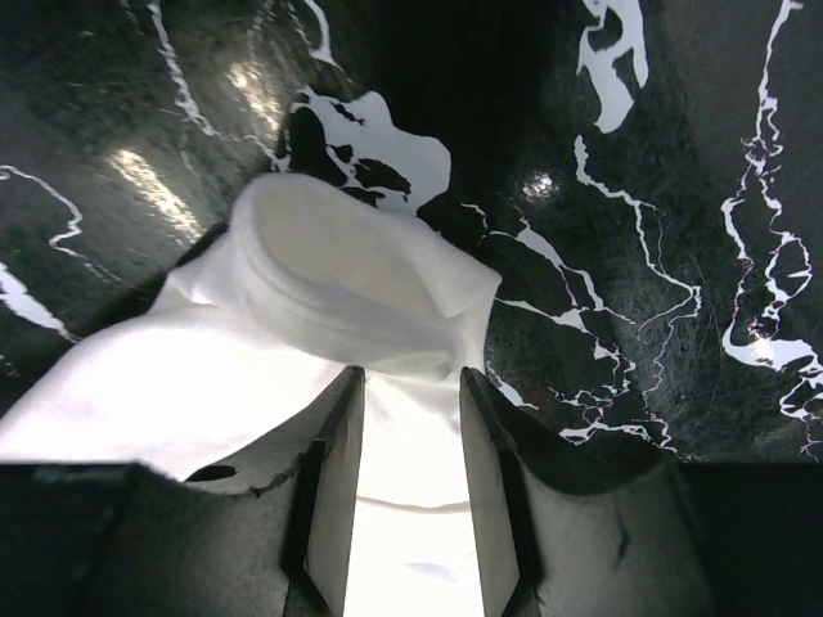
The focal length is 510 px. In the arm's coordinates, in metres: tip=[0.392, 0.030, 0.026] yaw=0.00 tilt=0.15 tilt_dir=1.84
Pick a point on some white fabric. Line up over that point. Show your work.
White fabric: at (318, 283)
Spot straight below the gripper: (411, 373)
Gap right in the image ≈ -0.024 m
Gap up in the image ≈ 0.033 m
Image right, in the arm's axes = (cos(yaw), sin(yaw)) = (cos(0.00), sin(0.00)) = (1.000, 0.000)
Image up, in the arm's axes = (-sin(yaw), cos(yaw)) = (0.000, 1.000)
Move = gap right × image right + gap up × image up = -0.024 × (1.000, 0.000) + 0.033 × (0.000, 1.000) = (-0.024, 0.033) m
Target = tip + move = (0.392, 0.030) + (-0.024, 0.033) = (0.368, 0.063) m
Length of the move = √((-0.024)² + 0.033²) = 0.041 m
Lined up before moving (within 0.02 m)? 0.041 ≥ 0.02, so no
